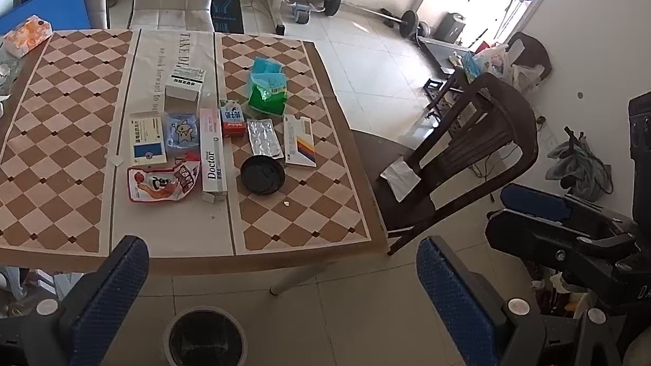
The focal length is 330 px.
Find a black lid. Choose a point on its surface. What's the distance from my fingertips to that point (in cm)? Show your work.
Where the fingertips would meet: at (280, 228), depth ~ 13.1 cm
Black lid: at (262, 173), depth ~ 66.8 cm
Forward = object depth - fingertip depth = 66.8 - 13.1 = 53.7 cm
Right of the fingertips ~ -3.8 cm
Down from the fingertips ~ 2.8 cm
Straight-line distance = sqrt(forward**2 + right**2 + down**2) = sqrt(53.7**2 + (-3.8)**2 + 2.8**2) = 53.9 cm
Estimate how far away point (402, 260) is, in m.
1.45
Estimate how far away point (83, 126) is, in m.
0.61
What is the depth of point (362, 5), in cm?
282.2
